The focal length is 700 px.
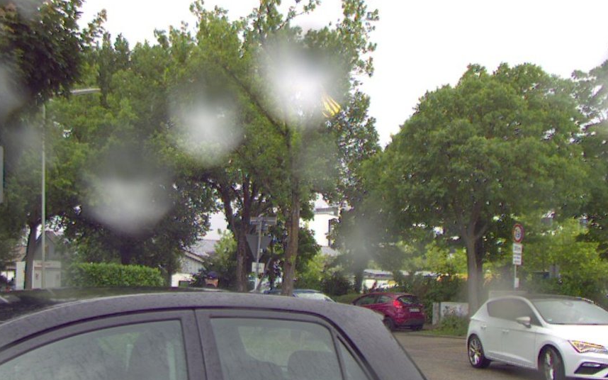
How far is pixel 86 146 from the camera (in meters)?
31.3

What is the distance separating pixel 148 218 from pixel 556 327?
34.3 metres

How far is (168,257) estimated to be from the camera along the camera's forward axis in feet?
178

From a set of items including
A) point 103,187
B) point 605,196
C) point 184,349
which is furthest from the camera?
point 103,187

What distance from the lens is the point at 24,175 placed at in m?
28.6

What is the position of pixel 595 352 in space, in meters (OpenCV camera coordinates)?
(4.46, 2.47, 11.47)

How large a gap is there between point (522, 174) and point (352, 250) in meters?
18.4

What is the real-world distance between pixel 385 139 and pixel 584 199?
22.3 feet

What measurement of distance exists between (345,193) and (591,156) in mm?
13402

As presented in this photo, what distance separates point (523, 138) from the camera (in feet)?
70.0

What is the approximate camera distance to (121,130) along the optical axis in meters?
32.1

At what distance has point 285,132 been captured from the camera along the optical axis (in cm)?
2007

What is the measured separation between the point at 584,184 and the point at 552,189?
3.15 meters

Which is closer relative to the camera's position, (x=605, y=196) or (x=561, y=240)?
(x=605, y=196)

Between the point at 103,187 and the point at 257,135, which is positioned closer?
the point at 257,135

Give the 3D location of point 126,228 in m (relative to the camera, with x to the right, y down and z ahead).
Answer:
(-12.55, 2.55, 47.98)

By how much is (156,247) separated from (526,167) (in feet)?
106

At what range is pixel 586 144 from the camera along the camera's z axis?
26555mm

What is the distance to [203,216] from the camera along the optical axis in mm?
50380

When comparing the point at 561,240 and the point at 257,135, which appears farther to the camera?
the point at 561,240

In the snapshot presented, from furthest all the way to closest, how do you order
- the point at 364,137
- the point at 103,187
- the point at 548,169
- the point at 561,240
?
the point at 561,240 → the point at 364,137 → the point at 103,187 → the point at 548,169

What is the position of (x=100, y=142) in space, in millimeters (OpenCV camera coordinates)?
(-8957, -2054, 30130)

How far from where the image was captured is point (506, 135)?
26.0 m
